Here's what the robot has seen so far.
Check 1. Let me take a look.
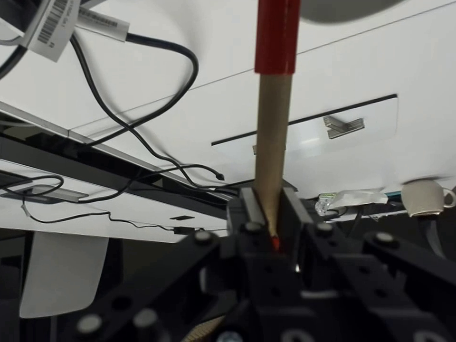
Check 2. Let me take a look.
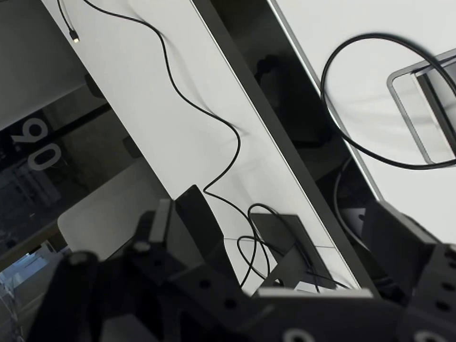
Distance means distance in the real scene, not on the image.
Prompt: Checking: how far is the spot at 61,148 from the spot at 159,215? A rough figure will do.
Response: Approx. 5821 mm

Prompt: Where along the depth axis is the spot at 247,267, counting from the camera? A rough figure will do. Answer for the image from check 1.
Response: Approx. 99 mm

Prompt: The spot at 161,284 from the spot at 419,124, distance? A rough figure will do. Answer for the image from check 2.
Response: Approx. 544 mm

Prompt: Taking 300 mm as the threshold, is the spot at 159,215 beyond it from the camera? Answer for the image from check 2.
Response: No

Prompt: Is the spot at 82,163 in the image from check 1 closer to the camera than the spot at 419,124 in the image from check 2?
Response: No

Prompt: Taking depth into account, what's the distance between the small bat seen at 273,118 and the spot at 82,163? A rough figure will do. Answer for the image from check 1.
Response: Approx. 748 mm

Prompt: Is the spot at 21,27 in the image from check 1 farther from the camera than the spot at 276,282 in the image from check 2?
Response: No

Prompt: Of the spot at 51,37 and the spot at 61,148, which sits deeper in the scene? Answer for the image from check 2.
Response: The spot at 61,148

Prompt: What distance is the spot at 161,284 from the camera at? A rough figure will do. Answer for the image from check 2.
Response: Approx. 97 mm

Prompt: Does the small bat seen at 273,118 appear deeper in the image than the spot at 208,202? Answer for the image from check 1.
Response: No

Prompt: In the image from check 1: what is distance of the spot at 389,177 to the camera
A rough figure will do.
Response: Approx. 1044 mm

